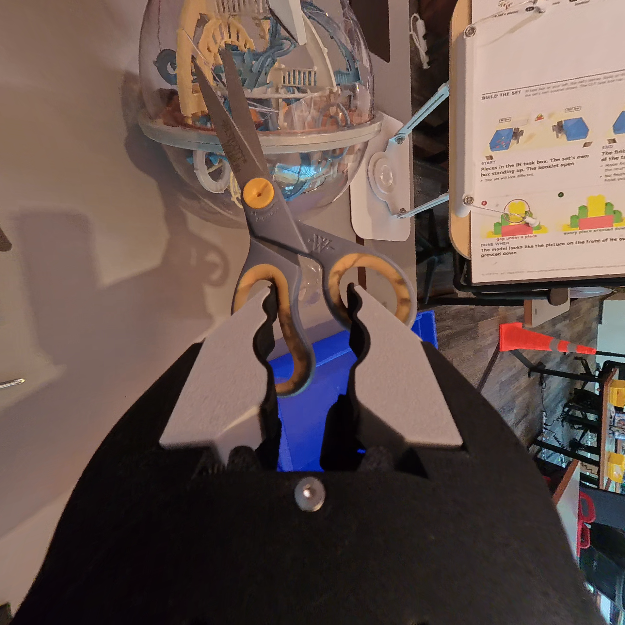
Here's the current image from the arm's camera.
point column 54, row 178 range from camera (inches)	9.4
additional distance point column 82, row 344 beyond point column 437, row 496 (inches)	8.1
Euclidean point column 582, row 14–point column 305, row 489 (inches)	21.6
